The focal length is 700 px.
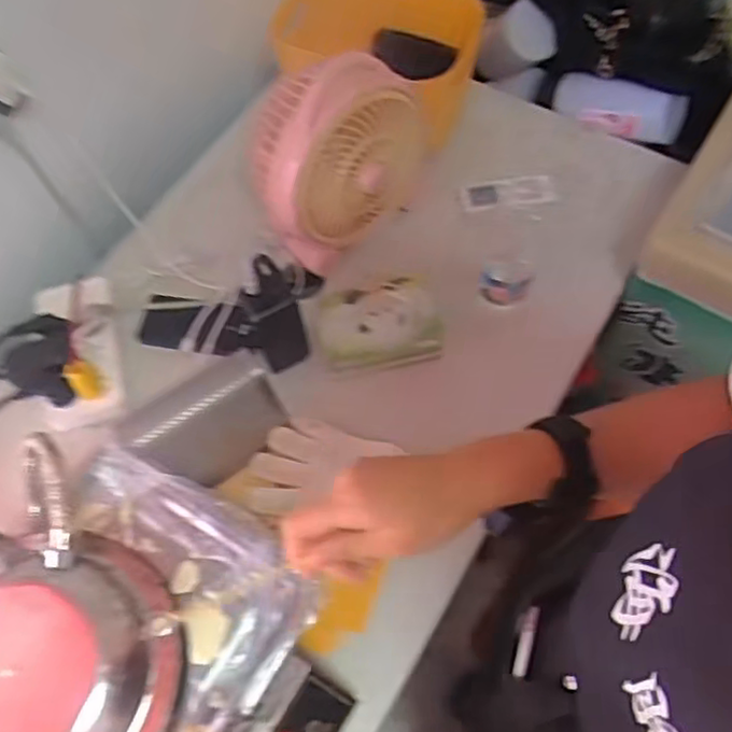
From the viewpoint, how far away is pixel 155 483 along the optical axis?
2.146 feet

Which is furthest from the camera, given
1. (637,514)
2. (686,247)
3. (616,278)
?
(616,278)

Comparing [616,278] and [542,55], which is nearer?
[616,278]

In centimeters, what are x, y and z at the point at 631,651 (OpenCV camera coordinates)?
(12.6, 13.5, 33.3)

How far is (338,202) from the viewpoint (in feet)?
2.627

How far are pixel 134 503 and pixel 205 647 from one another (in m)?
0.148

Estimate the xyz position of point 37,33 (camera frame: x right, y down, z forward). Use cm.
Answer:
(-37.5, -37.9, 80.2)

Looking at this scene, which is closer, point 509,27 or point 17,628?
point 17,628

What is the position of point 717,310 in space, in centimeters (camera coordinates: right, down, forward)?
(38.2, -6.0, 76.5)

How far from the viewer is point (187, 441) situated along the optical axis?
769 mm

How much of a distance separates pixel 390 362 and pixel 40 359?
1.303ft

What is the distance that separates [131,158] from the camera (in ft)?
3.357

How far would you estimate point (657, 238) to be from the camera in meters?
0.772

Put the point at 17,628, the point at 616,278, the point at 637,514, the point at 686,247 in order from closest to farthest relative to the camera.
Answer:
the point at 637,514 < the point at 17,628 < the point at 686,247 < the point at 616,278

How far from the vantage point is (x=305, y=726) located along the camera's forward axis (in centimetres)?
60.6

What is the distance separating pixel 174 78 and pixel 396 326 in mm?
438

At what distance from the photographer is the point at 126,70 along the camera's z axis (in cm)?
87.0

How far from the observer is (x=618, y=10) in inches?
35.63

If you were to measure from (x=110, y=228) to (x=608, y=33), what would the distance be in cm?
71.2

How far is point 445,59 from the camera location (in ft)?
3.017

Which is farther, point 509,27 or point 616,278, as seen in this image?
point 509,27

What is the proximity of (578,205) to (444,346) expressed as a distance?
0.277m

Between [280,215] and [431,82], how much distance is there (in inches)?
9.28
